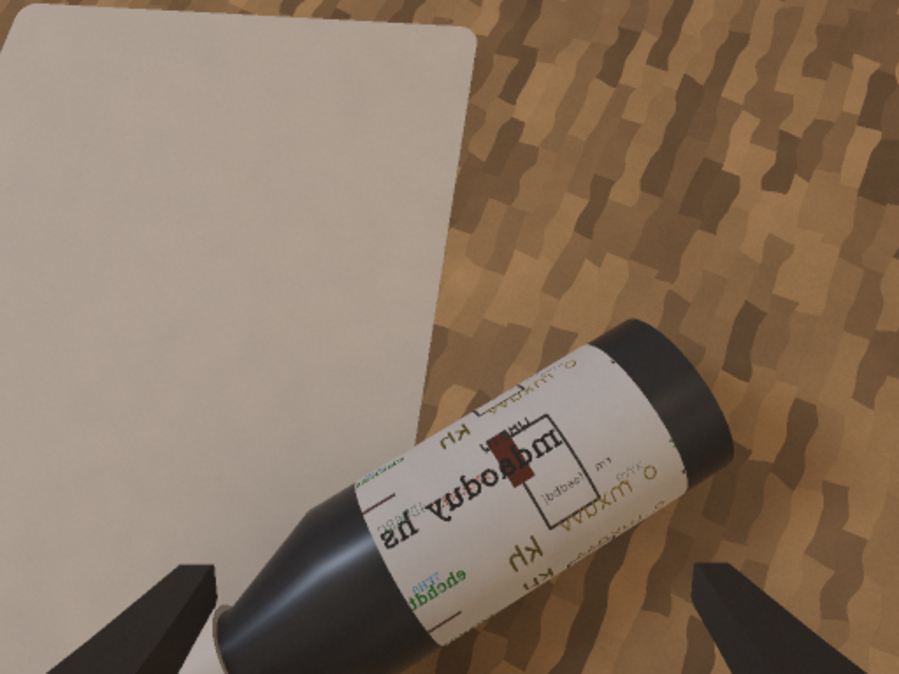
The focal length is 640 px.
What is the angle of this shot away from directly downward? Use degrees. 18
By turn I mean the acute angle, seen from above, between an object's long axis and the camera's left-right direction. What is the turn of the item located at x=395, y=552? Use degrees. 30
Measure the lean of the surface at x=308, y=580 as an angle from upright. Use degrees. 64
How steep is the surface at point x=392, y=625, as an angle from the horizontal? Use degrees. 32
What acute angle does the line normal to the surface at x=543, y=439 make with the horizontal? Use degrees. 77
